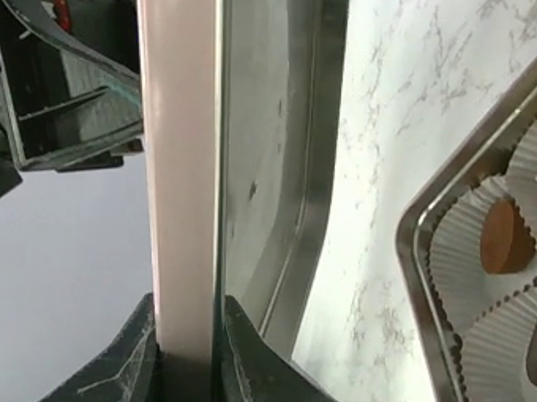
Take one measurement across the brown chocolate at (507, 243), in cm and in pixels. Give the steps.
Physical span ≈ 3.5 cm
Endpoints: (507, 201), (507, 273)
Apparent span = 273 − 201 = 72 px
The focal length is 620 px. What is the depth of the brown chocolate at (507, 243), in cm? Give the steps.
Depth = focal length × physical span / apparent span = 620 × 3.5 / 72 = 30.1 cm
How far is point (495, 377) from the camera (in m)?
0.280
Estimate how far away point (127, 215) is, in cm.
77.3
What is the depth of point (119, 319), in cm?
79.1
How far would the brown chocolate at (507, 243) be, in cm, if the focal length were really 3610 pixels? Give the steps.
Depth = focal length × physical span / apparent span = 3610 × 3.5 / 72 = 175.5 cm
